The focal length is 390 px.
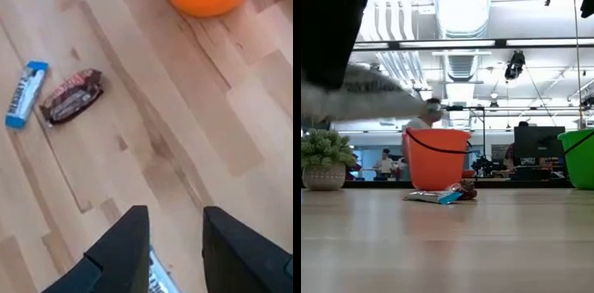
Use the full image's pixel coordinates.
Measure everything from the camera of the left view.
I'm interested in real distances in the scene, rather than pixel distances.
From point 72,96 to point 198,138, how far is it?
165mm

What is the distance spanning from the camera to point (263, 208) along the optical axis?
43.1 cm

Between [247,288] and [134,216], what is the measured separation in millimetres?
34

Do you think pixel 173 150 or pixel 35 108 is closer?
pixel 173 150

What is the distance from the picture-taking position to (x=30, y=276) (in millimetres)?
457

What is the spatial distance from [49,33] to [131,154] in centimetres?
21.3

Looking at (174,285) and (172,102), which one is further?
(172,102)

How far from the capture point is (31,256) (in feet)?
1.52

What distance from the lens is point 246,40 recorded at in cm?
48.8

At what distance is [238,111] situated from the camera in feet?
1.53

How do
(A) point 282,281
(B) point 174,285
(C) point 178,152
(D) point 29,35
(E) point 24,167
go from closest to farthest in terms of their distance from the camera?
(A) point 282,281, (B) point 174,285, (C) point 178,152, (E) point 24,167, (D) point 29,35

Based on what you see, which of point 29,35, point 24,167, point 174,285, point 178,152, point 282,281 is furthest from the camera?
point 29,35

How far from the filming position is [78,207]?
0.47 m

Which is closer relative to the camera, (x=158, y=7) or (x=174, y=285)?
(x=174, y=285)

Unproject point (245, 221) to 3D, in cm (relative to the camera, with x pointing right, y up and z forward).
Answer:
(11.0, -8.4, 43.0)

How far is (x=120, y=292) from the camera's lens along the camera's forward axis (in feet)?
0.20

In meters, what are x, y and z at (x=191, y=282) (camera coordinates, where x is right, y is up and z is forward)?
(0.050, -0.150, 0.423)

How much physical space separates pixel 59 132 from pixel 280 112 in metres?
0.27

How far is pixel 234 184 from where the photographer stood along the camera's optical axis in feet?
1.46

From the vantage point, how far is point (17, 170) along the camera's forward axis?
19.58 inches

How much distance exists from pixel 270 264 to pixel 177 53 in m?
0.45

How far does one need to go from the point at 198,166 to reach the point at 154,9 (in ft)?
0.73

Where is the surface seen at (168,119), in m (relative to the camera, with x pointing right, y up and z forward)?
(0.027, 0.033, 0.479)
